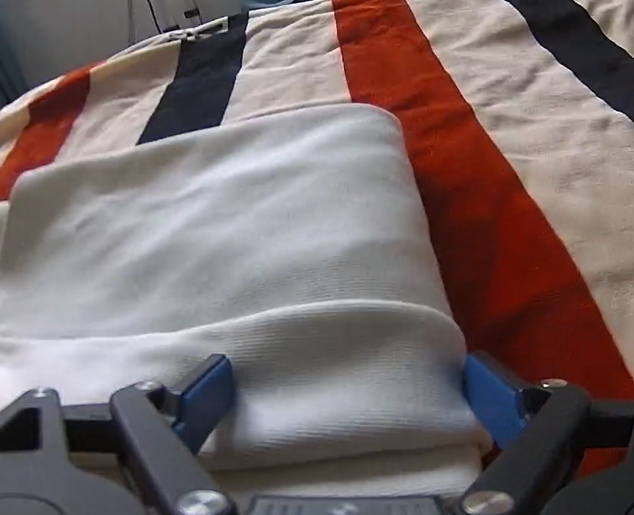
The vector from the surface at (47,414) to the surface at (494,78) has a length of 42.6 centimeters.
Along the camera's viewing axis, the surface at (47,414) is 7.7 centimeters out.
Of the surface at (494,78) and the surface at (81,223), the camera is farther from the surface at (494,78).
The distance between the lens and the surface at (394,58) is 47.0 centimeters.
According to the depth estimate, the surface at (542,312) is 20.7 centimeters from the camera.
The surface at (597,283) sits 21.0 centimeters from the camera.
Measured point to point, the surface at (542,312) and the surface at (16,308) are 26.4 centimeters apart.
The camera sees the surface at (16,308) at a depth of 22.5 centimeters.
